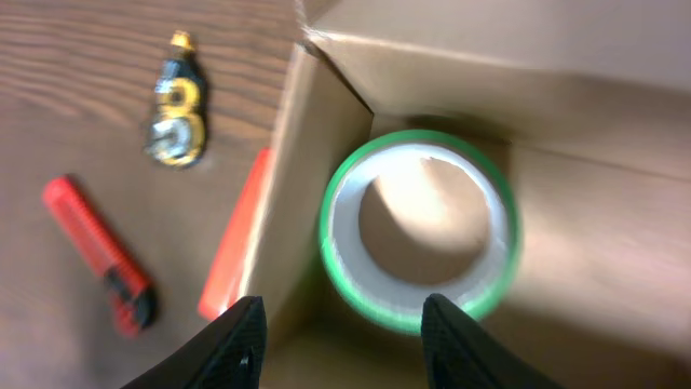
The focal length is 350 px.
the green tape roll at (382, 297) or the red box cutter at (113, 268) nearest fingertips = The green tape roll.
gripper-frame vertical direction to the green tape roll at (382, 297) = Down.
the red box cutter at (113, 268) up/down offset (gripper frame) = Down 8.9 cm.
